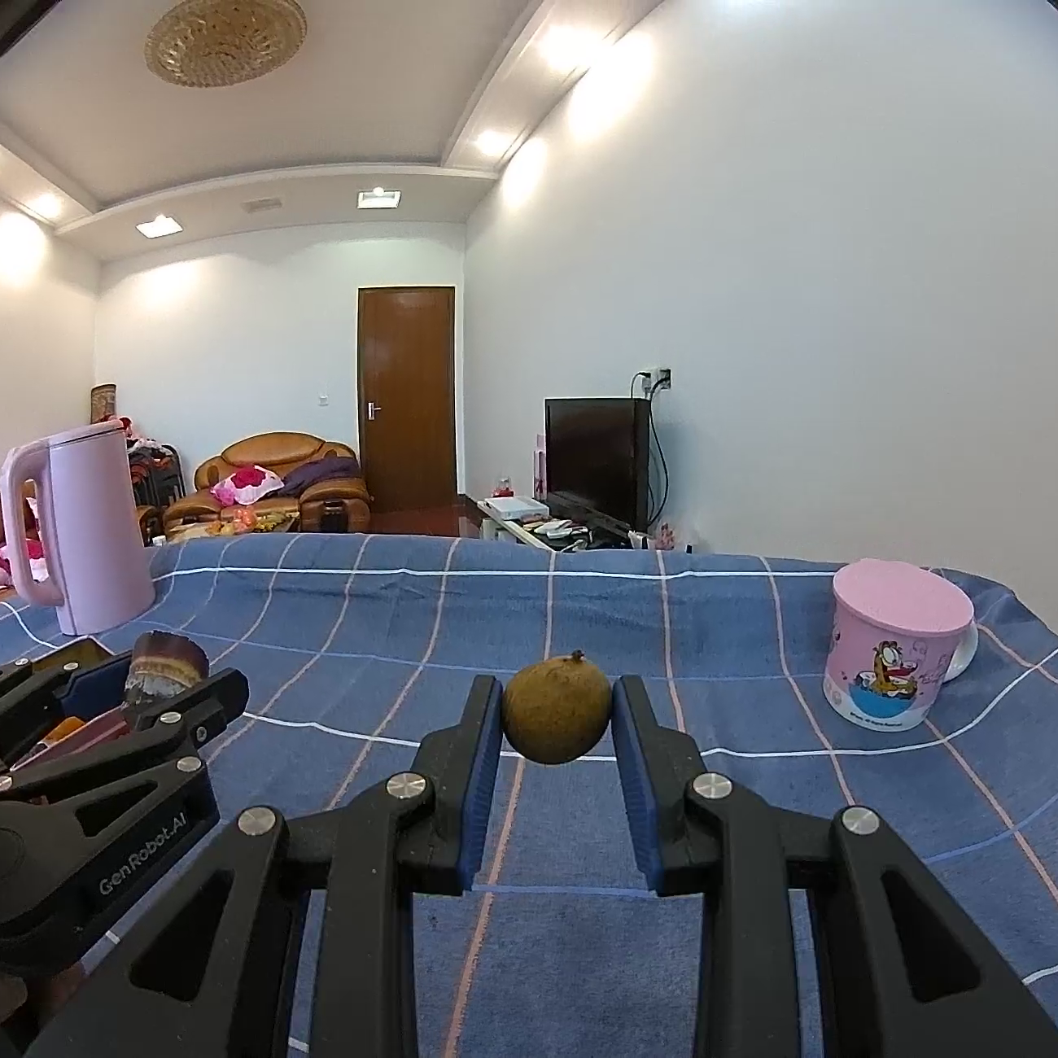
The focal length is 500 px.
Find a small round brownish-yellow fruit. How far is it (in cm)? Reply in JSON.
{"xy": [557, 699], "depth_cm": 11.0}
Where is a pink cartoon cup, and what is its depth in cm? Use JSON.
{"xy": [902, 626], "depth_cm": 23.1}
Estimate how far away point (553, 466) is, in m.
2.182
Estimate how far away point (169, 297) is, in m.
2.937
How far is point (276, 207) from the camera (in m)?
2.834
